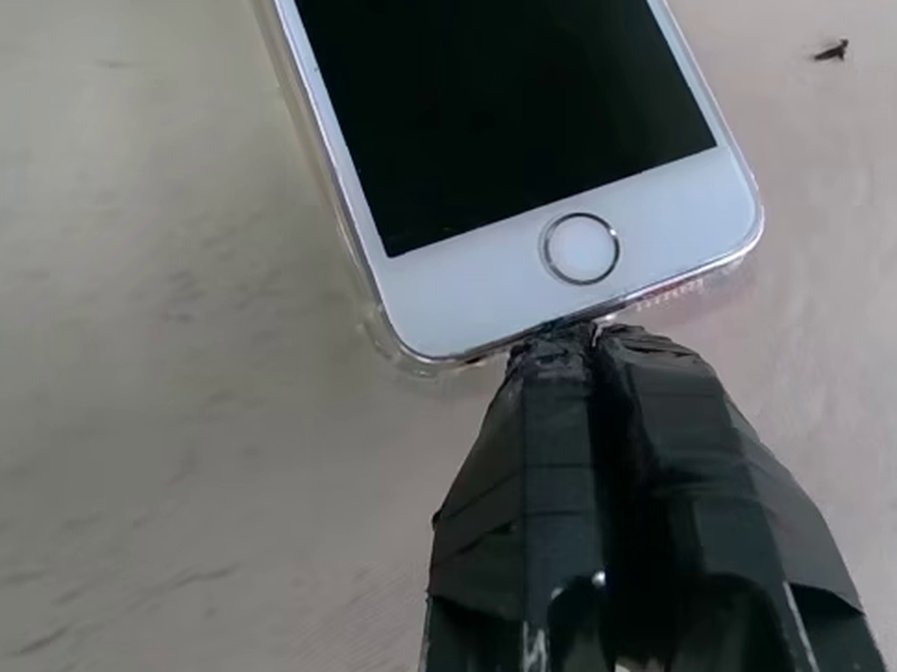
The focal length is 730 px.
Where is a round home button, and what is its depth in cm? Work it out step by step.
Location: (579, 243)
Edge pixels: (554, 222), (607, 275)
Apparent size = √((607 - 554)² + (275 - 222)²) = 75 px
Physical size ≈ 1.1 cm
Depth = focal length × physical size / apparent size = 730 × 1.1 / 75 = 10.7 cm
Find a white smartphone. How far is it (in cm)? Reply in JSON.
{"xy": [529, 156], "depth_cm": 10.7}
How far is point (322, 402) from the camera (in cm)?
10.8
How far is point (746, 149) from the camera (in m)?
0.121
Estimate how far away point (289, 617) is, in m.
0.101
